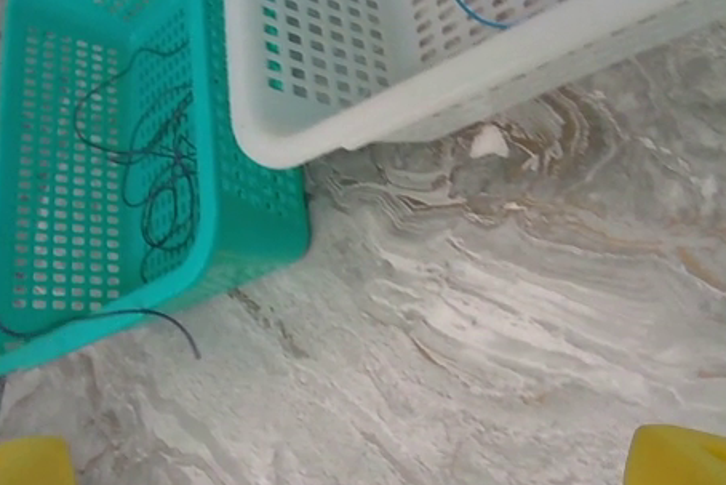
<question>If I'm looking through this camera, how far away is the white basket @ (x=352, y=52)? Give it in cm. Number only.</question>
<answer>33.9</answer>
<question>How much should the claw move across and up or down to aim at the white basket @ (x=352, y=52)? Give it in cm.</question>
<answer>right: 0.5 and up: 1.2</answer>
